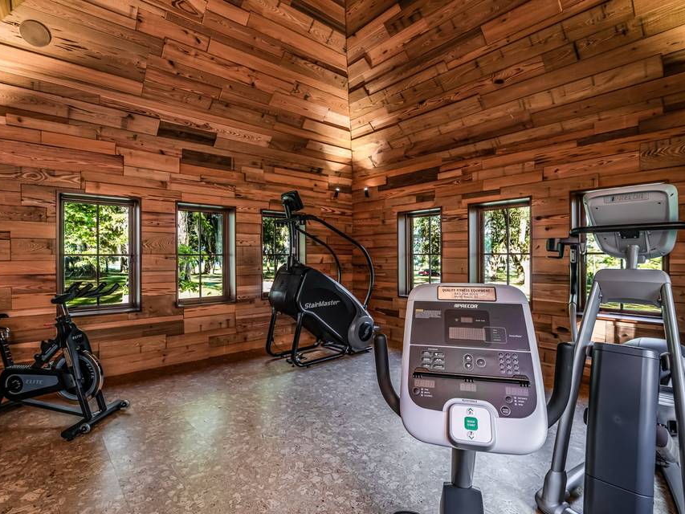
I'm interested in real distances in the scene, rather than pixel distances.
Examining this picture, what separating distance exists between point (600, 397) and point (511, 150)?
3.04m

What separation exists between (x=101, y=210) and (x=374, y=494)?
3721 millimetres

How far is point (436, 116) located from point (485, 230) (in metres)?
1.46

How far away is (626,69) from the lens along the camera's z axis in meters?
2.88

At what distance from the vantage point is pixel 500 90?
348cm

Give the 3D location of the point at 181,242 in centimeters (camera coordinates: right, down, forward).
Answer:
(-194, -18, 438)

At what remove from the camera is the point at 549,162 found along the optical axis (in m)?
3.69

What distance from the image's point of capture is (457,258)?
4.51 meters

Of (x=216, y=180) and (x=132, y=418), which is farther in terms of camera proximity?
(x=216, y=180)

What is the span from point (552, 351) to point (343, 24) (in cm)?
388

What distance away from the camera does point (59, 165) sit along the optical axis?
3433mm

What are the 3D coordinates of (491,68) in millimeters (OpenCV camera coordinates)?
(1339, -1700, 3317)

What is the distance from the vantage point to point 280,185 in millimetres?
4956

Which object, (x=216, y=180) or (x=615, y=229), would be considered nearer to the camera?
(x=615, y=229)

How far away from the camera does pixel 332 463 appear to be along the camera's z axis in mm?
2285

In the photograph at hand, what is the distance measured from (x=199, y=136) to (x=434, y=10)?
107 inches

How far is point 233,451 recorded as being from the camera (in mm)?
2413

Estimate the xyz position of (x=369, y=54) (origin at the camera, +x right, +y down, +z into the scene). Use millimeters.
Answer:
(278, -2078, 3753)

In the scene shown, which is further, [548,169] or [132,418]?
[548,169]

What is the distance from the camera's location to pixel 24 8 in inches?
103

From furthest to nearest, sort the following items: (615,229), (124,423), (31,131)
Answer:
(31,131), (124,423), (615,229)

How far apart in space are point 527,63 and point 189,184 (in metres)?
3.63

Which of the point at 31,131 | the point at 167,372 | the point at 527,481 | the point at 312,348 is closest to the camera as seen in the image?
the point at 527,481
